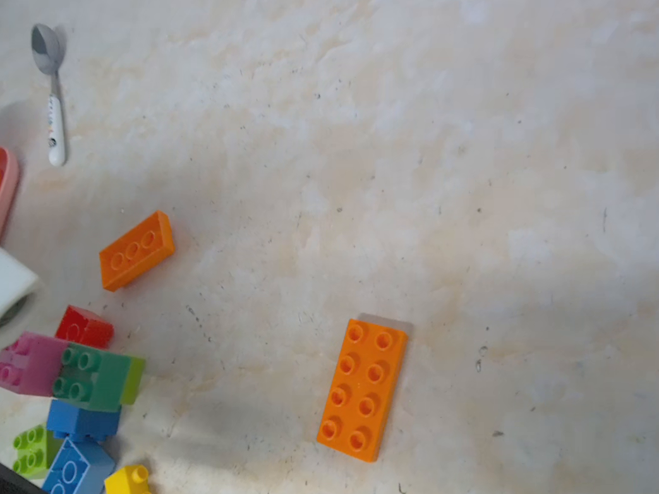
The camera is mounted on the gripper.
Operator: What's the actual width across the studs-up orange long brick at <355, 407>? (Unit: centimeters) No need to be exact.
Robot: about 3 centimetres
Operator: I'd like the distance from the camera to the studs-up orange long brick at <355, 407>. (Unit: centimeters) No need to be exact.
Robot: about 21 centimetres
